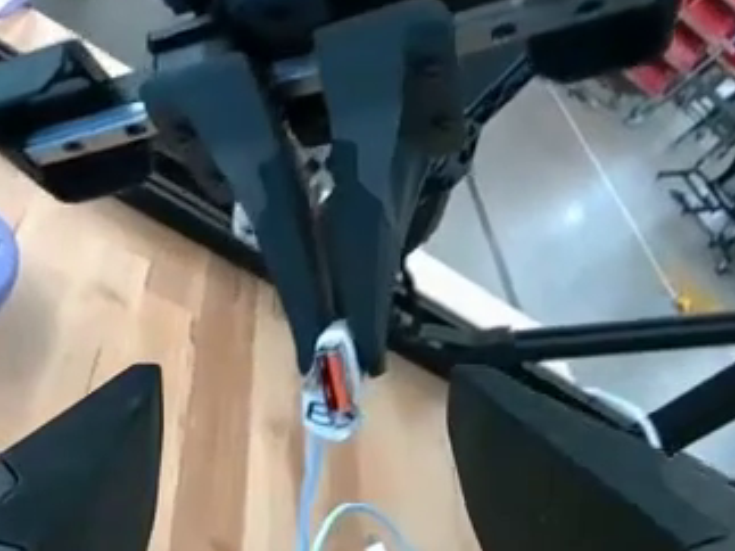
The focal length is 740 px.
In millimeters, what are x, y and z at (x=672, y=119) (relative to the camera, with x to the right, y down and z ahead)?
(1984, -1037, 5260)

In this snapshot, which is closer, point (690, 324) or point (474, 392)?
point (474, 392)

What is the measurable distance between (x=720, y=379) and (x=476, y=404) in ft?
2.132

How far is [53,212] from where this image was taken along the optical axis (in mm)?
449

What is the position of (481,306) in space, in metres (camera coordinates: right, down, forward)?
(0.109, 0.030, 0.766)

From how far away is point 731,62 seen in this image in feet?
16.386

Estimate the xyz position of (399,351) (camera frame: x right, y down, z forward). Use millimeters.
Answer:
(23, 63, 622)

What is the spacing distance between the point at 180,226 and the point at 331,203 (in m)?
0.372

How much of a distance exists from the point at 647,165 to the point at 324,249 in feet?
19.273

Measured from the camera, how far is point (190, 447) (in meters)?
0.410

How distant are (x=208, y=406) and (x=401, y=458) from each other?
0.163 metres

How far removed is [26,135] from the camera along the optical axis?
0.669ft

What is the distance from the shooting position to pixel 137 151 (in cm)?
22.4

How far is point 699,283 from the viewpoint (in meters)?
4.934

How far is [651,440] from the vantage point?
0.701 metres

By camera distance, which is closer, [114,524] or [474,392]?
[114,524]

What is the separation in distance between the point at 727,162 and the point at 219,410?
530.4 centimetres

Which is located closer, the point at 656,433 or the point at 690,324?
the point at 690,324

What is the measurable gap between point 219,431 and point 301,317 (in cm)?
28.8

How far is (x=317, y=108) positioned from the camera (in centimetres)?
19.6

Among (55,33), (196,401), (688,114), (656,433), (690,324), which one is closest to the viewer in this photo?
(196,401)

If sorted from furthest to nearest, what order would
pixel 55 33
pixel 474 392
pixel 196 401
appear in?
pixel 55 33
pixel 196 401
pixel 474 392

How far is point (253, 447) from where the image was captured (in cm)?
44.4
